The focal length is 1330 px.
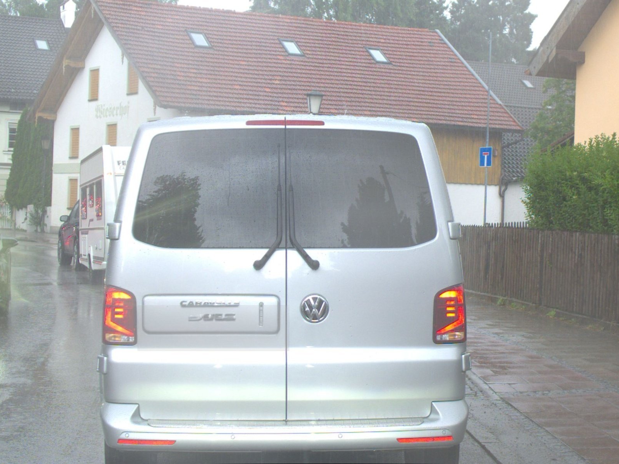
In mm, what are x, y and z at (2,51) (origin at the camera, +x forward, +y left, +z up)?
(73159, 16918, 9888)

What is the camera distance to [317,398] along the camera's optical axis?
6.24 metres

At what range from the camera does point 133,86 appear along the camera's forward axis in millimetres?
50867

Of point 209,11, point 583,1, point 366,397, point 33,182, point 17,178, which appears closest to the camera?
point 366,397

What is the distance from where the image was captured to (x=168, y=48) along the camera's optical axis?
4902 cm

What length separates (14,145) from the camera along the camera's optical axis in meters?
70.5

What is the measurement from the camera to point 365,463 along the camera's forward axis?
20.2ft

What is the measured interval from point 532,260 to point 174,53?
32481 millimetres

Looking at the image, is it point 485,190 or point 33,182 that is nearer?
point 485,190

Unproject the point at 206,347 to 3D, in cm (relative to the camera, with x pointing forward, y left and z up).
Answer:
(623, 49, -54)

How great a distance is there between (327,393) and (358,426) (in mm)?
213

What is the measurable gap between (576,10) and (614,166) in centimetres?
720

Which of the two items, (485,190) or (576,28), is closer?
(576,28)

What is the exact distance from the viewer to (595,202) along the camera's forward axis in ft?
53.3

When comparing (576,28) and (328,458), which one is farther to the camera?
(576,28)

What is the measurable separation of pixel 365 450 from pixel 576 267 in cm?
1087

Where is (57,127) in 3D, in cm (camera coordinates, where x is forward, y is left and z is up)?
(5856, 1111, 458)

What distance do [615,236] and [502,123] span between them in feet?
119

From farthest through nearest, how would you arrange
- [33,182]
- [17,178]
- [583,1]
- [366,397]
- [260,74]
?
[17,178] → [33,182] → [260,74] → [583,1] → [366,397]

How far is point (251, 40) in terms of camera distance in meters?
51.5

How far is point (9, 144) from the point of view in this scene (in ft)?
231

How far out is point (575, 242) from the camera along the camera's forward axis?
654 inches

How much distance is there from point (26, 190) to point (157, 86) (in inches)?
618
